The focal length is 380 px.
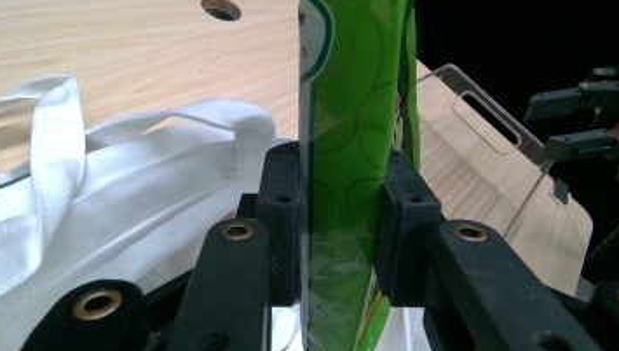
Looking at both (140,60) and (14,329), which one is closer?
(14,329)

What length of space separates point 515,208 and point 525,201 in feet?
0.108

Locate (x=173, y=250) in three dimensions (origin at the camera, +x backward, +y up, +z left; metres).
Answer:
(-0.217, -0.043, 0.078)

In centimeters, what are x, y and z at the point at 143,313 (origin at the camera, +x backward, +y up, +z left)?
(-6.1, -2.2, 2.7)

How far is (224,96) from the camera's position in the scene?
1.230 feet

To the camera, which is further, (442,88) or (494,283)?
(442,88)

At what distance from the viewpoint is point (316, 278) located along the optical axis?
0.329 ft

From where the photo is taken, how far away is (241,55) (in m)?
0.423

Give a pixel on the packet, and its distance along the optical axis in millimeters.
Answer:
(356,142), 85 millimeters

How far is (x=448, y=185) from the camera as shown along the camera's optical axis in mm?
435

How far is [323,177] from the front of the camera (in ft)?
0.294

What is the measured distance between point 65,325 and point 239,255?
2.8 centimetres

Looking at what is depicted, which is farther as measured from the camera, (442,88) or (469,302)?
(442,88)

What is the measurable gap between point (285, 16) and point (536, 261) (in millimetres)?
429

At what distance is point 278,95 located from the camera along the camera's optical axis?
16.12 inches

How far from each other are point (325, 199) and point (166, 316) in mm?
43

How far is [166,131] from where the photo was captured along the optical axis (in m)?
0.216

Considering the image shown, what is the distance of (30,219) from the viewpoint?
0.493 ft
